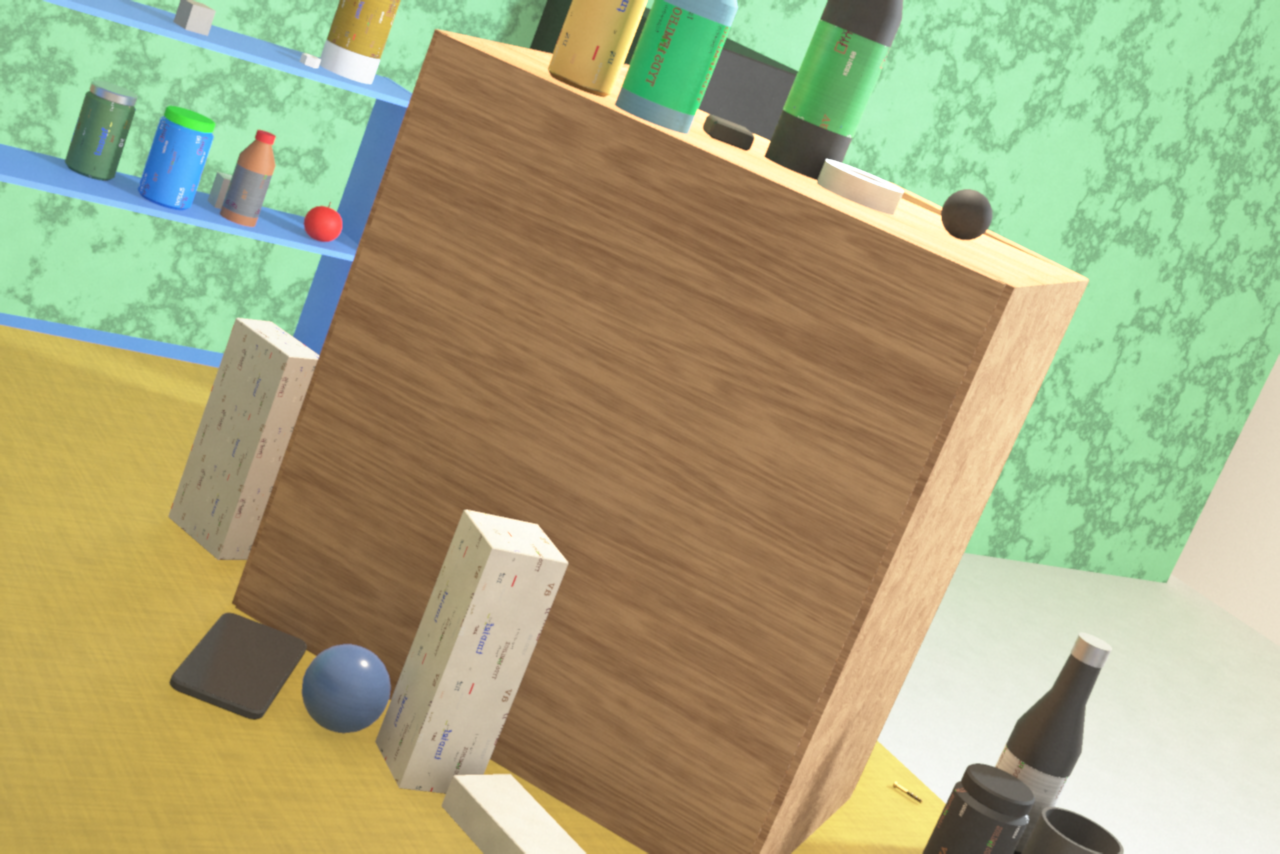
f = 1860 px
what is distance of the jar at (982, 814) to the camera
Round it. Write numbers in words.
one hundred fifty-one centimetres

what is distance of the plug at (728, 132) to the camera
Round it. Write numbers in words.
one hundred forty-six centimetres

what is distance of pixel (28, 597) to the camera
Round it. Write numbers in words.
one hundred forty-three centimetres

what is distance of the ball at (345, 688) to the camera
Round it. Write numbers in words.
one hundred thirty-eight centimetres

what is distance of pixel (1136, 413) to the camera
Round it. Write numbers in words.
six hundred nine centimetres

